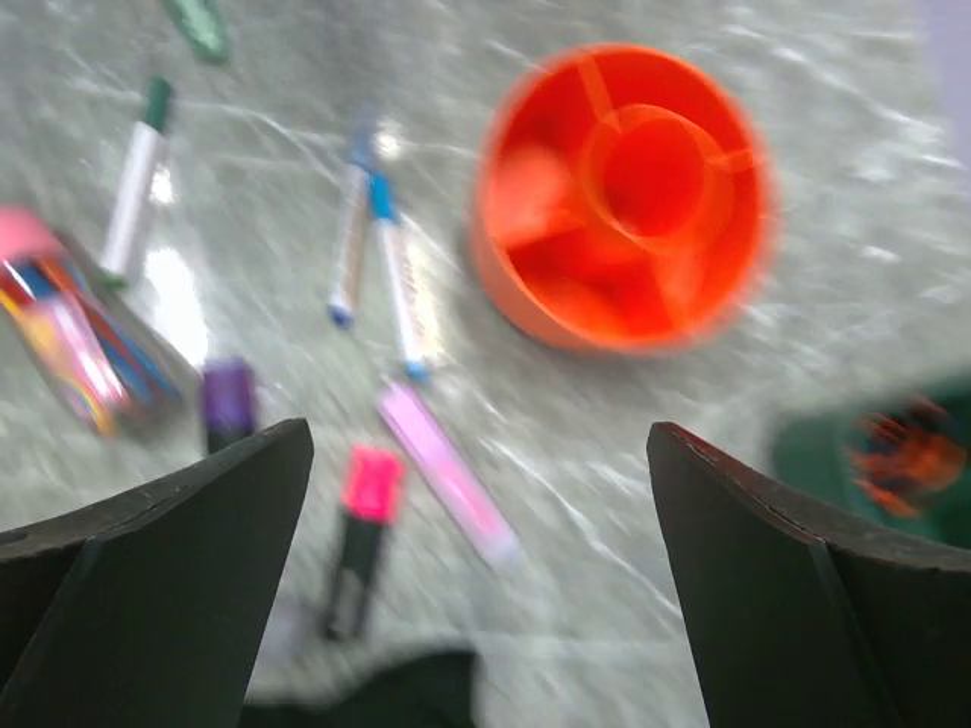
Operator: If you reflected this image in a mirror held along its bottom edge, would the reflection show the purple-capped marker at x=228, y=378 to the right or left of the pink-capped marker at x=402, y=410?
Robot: left
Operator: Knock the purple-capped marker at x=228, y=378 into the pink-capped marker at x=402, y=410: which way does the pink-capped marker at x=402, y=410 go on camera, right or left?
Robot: right
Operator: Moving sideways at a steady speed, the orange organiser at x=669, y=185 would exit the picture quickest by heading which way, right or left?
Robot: right
